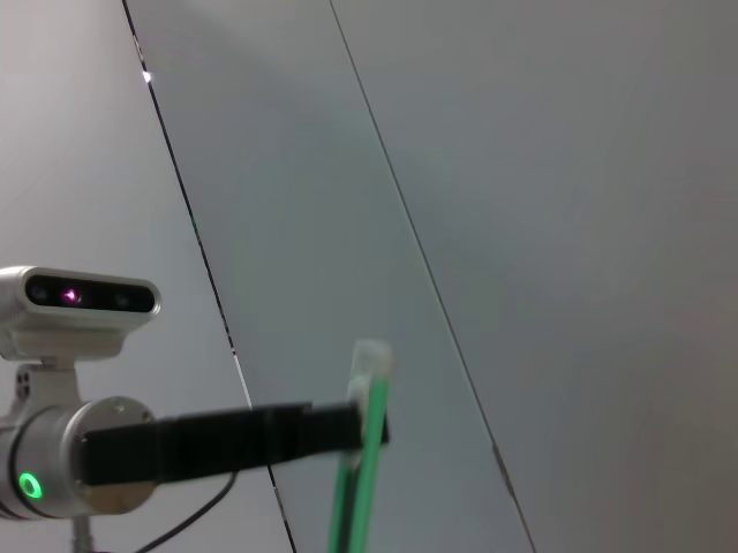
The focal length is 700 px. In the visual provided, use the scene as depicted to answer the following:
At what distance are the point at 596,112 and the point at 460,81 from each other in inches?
5.21

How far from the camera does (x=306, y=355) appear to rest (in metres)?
0.838

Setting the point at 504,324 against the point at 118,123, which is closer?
the point at 504,324

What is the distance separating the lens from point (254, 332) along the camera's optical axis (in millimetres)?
921

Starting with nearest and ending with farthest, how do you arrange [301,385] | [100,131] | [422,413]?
[422,413]
[301,385]
[100,131]

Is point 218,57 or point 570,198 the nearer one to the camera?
point 570,198

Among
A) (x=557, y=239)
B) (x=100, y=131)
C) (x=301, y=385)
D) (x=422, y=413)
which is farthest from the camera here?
(x=100, y=131)

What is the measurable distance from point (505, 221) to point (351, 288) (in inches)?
8.84

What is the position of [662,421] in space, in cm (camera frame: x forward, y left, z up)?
(50.8, -20.6, -10.3)

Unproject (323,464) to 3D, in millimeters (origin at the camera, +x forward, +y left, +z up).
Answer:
(846, 65, -226)

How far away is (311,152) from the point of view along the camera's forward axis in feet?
2.498

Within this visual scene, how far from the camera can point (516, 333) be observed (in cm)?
59.3

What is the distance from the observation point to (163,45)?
97.7cm

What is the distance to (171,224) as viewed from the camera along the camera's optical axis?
0.987 metres

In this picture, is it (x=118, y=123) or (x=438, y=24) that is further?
(x=118, y=123)

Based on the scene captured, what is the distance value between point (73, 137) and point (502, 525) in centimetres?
73.9

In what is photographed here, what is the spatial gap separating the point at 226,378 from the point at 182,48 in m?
0.446

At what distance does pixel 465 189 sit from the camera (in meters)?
0.608

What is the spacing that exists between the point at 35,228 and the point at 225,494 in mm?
415

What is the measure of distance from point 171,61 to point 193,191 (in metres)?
0.179

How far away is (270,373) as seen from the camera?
0.907 m

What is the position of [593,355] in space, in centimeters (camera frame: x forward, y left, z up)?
(54.2, -16.7, -6.0)

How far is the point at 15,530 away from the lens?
2.530ft
